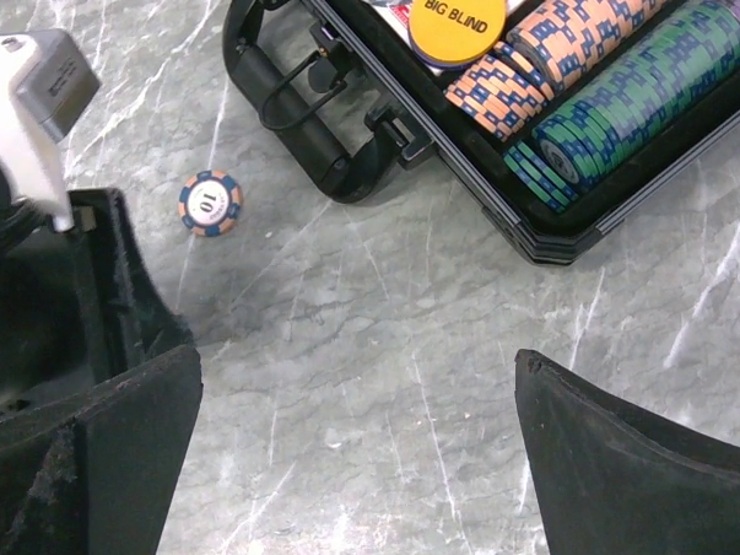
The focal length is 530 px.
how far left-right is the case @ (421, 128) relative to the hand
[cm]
2.7 cm to the right
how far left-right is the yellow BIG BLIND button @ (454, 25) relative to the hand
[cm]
4.4 cm to the right
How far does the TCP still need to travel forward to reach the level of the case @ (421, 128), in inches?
5.5 in
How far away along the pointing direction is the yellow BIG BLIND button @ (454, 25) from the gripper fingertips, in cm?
19.0 cm
